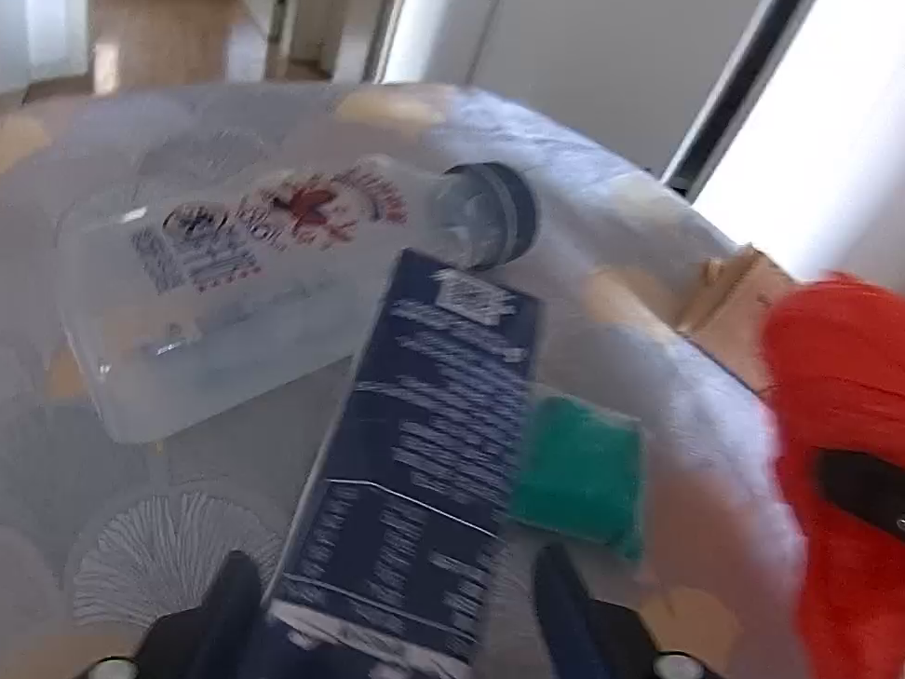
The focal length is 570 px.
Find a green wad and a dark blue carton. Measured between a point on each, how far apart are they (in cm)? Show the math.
Green wad: at (579, 482), depth ≈ 15.2 cm
Dark blue carton: at (402, 491), depth ≈ 10.6 cm
Offset across the image ≈ 4.9 cm
Depth offset = 15.2 - 10.6 = 4.6 cm
Straight-line distance = √(offset across the image² + depth offset²) = √(4.9² + 4.6²) = 6.7 cm
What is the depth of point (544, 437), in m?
0.158
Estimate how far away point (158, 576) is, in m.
0.133
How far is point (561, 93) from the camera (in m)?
0.794
